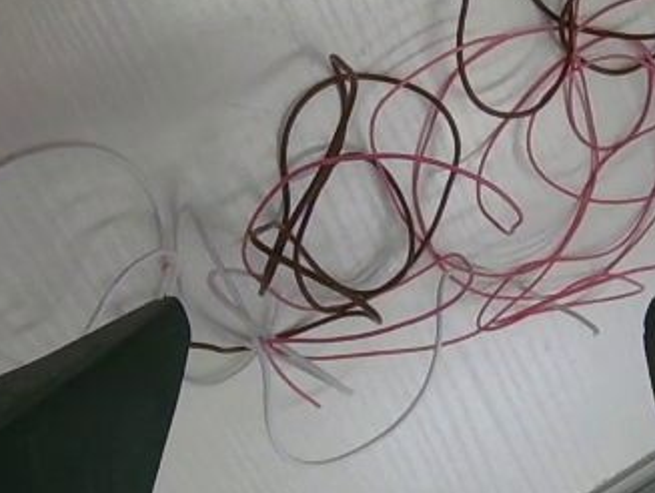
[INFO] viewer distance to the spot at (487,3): 0.237 m.
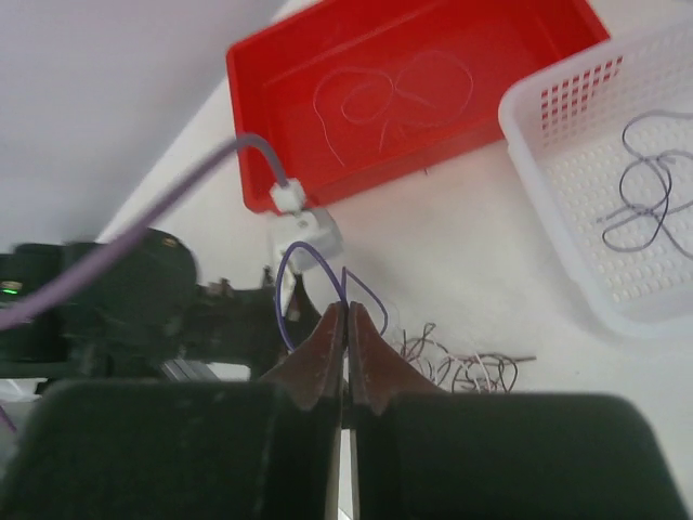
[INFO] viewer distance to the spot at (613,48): 0.400 m.
